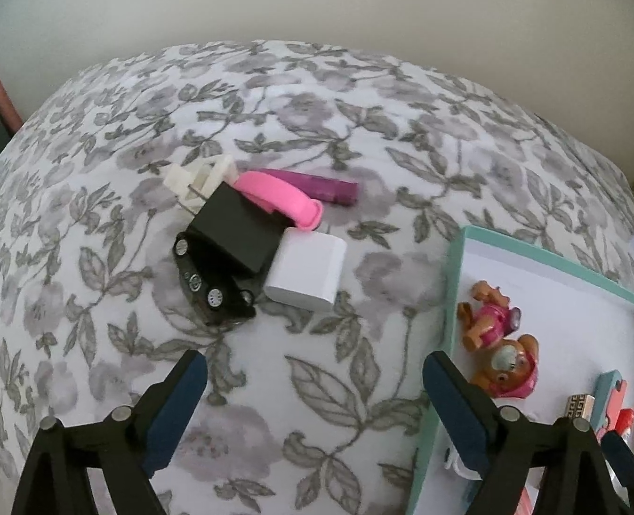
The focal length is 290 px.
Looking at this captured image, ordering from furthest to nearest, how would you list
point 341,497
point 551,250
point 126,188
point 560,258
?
point 126,188 → point 551,250 → point 560,258 → point 341,497

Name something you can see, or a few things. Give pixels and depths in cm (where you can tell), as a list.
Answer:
- white rounded box [307, 272]: 16.9 cm
- black toy car [215, 291]: 15.5 cm
- black rectangular block [234, 229]: 16.9 cm
- purple cylinder [319, 185]: 22.0 cm
- pink plastic band [276, 197]

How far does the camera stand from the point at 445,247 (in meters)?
0.206

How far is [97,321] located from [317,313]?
6.87 inches

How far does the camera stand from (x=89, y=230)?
0.214m

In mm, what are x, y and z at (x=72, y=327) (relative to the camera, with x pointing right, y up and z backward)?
(-204, -55, -172)

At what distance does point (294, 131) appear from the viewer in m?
0.259

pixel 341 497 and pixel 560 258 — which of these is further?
pixel 560 258

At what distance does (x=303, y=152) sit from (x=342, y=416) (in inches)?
8.29

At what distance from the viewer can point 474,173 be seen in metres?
0.240

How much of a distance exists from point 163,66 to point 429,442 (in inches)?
22.94

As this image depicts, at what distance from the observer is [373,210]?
0.719 feet

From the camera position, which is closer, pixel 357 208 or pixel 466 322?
pixel 466 322

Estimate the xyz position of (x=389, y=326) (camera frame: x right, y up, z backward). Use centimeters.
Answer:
(4.7, -4.5, -18.0)

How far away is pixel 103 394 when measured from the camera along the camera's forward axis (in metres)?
0.152

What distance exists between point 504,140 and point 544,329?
8.85 inches

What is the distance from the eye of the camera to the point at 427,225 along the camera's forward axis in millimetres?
214

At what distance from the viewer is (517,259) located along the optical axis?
18.7 centimetres
